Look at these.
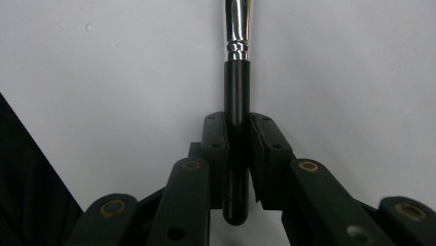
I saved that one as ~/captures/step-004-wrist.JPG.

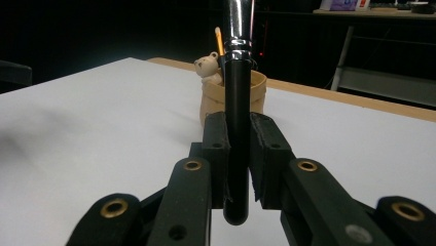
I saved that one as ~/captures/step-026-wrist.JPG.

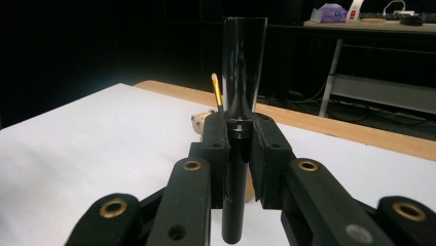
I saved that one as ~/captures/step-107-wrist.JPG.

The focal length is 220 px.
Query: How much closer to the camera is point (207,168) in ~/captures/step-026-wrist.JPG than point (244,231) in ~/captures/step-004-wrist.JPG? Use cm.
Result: 4.7 centimeters
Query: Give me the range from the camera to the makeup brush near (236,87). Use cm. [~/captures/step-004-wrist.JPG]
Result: 9.2 centimeters
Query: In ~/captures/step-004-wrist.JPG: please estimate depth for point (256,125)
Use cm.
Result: 8.8 centimeters
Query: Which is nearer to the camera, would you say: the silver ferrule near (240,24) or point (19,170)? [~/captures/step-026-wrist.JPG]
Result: the silver ferrule near (240,24)
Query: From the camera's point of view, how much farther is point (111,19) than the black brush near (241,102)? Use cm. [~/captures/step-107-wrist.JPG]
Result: 103.3 centimeters
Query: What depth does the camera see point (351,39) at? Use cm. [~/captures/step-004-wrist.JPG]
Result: 10.6 centimeters
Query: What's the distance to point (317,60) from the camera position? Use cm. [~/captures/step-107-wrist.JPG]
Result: 177.6 centimeters
